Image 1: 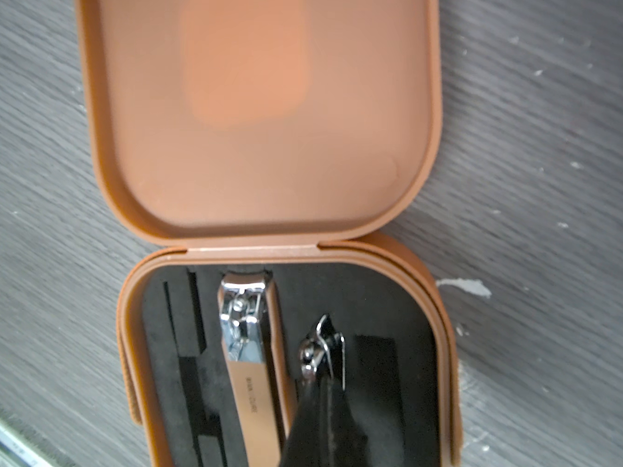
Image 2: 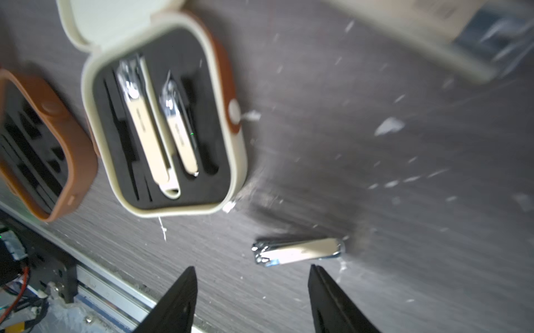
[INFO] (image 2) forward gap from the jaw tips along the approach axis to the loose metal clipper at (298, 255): 24 mm.
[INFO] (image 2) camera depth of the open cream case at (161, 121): 120 mm.
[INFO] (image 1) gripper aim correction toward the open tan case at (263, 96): Left by 21 mm / up by 76 mm.
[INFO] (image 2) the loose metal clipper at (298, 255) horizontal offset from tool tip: Right by 24 mm.
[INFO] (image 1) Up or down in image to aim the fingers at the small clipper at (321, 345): Up.
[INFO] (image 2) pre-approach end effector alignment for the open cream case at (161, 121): Left by 65 mm / up by 59 mm.
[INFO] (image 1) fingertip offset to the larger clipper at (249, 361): Left by 26 mm / up by 9 mm / forward by 4 mm.
